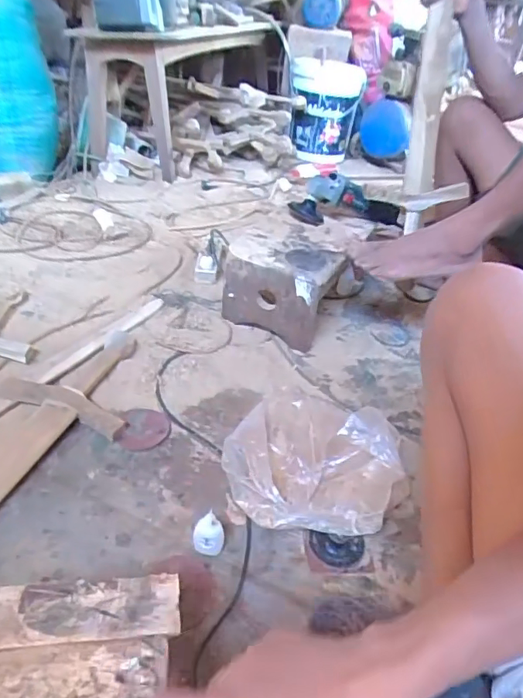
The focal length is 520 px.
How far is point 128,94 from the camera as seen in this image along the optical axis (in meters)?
2.308

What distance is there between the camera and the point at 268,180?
1.881m

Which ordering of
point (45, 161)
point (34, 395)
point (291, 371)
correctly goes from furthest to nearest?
point (45, 161) → point (291, 371) → point (34, 395)

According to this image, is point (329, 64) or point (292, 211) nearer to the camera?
point (292, 211)

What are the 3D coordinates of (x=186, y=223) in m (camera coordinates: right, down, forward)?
(-0.229, -0.382, 1.568)

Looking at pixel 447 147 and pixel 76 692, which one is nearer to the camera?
pixel 76 692

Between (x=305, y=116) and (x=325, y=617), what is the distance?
1889 millimetres

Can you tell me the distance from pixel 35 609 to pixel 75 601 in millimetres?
36

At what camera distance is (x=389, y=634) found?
0.343m

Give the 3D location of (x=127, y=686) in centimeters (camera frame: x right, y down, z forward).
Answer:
(-12.3, 30.9, 47.2)

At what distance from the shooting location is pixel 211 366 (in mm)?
1059

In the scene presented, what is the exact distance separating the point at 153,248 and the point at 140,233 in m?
0.093

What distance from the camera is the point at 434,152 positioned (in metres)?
1.083

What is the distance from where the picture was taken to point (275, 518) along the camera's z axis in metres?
0.776

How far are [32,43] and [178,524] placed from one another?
1579mm

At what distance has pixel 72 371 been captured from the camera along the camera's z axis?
3.226 ft

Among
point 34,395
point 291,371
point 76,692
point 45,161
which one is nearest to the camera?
point 76,692

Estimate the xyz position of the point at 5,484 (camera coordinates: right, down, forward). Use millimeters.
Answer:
(-399, 211, 803)

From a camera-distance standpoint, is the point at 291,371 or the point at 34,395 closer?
the point at 34,395

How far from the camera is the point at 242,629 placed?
2.244 feet

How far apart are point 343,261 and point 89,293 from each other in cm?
60.2

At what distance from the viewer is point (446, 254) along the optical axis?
37.21 inches

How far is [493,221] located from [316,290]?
0.347m
